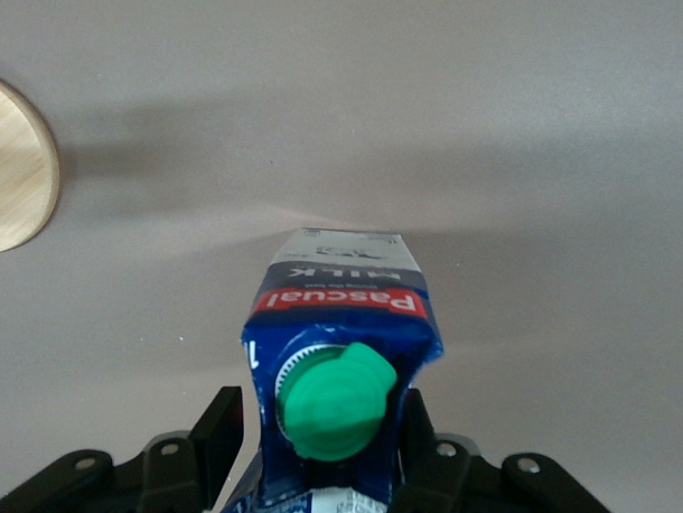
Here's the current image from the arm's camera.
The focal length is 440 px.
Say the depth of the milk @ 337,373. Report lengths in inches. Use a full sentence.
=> The camera sees the milk @ 337,373 at a depth of 4.3 inches.
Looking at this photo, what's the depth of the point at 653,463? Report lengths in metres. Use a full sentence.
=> Measured from the camera, the point at 653,463 is 0.346 metres away.
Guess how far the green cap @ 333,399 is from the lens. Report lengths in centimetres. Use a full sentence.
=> The green cap @ 333,399 lies at roughly 10.9 centimetres from the camera.
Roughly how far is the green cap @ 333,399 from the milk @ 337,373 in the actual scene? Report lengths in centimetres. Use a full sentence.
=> The distance separating the green cap @ 333,399 and the milk @ 337,373 is roughly 0.7 centimetres.
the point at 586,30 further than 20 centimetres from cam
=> Yes
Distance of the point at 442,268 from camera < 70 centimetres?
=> Yes
